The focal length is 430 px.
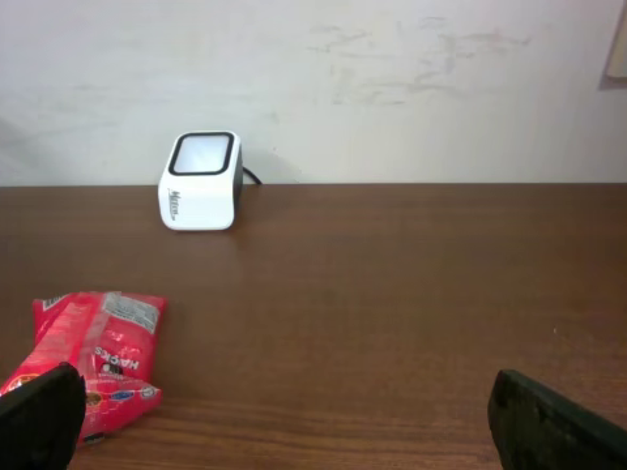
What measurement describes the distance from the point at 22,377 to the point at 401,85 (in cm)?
51.6

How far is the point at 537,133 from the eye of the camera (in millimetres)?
588

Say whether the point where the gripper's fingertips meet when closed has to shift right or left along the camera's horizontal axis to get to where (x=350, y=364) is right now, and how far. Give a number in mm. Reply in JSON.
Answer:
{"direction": "right", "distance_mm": 34}

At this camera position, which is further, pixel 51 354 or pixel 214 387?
pixel 214 387

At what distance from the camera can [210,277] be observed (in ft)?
1.384

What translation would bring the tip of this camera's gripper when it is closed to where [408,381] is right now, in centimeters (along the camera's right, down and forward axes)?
(7.4, 7.0, 21.2)

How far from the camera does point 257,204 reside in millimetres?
572

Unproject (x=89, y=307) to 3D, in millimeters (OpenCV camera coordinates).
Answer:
(-171, 55, 312)

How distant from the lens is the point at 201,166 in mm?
505

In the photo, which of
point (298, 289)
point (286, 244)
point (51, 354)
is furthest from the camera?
point (286, 244)

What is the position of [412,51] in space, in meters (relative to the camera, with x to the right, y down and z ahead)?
(0.124, -0.232, 0.541)

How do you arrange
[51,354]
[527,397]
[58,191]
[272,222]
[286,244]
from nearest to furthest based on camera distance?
[527,397] < [51,354] < [286,244] < [272,222] < [58,191]

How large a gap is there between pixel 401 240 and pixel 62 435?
42.6 cm

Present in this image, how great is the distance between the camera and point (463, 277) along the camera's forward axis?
41.6cm

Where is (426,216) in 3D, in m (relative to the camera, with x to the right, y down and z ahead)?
(0.138, -0.023, 0.530)

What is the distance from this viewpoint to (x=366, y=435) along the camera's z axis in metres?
0.270

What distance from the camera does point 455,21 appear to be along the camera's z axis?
52.4 centimetres

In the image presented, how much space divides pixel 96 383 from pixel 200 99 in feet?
1.403

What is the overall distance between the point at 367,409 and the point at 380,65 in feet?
1.410

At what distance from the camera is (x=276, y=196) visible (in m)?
0.592

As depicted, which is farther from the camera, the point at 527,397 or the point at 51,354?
the point at 51,354

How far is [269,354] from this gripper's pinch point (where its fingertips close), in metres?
0.246

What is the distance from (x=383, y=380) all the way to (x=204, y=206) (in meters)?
0.290

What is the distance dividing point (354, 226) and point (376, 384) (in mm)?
236

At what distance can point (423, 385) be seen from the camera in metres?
0.304

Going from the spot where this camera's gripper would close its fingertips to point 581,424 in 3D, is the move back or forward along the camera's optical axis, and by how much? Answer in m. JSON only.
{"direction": "back", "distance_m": 0.024}

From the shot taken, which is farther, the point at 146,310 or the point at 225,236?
the point at 225,236
